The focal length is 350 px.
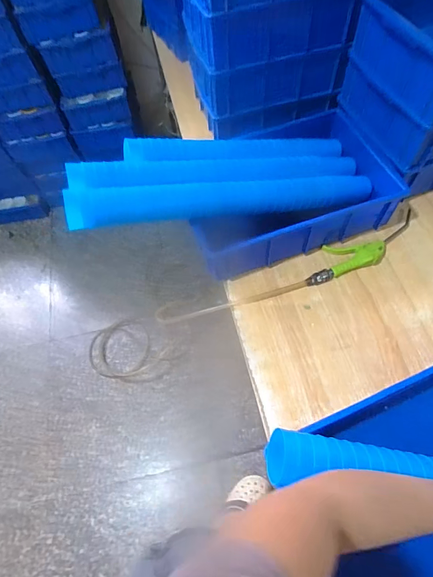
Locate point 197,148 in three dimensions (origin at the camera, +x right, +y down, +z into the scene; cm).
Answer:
(-3.7, -27.1, 68.1)

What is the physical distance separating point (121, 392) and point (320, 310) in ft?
3.178

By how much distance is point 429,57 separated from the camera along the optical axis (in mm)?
545

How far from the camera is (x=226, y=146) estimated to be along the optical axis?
27.64 inches

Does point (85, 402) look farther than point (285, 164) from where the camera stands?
Yes

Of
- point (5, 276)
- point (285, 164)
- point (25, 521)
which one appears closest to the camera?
point (285, 164)

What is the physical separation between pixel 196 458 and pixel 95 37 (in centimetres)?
152.8

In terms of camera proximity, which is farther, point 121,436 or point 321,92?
point 121,436

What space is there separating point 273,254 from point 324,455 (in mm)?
387

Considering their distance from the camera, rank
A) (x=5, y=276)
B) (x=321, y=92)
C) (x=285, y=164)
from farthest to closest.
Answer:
1. (x=5, y=276)
2. (x=321, y=92)
3. (x=285, y=164)

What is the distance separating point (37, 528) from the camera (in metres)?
1.157

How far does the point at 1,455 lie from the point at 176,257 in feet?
3.198

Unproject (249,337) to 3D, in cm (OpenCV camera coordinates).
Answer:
(6.1, 8.9, 64.3)

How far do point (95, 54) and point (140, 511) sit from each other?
1616 mm

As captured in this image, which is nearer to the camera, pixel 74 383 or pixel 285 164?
pixel 285 164

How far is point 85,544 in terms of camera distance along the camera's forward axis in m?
1.132

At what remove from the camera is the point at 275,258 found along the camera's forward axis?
0.706m

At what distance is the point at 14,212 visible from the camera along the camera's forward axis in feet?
5.579

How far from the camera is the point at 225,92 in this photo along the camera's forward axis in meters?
0.735

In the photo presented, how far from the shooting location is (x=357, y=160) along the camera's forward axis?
761 millimetres

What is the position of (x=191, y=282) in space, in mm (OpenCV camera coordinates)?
(-104, -25, 1491)

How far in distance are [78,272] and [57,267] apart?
0.359 ft

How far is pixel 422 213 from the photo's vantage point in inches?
29.52
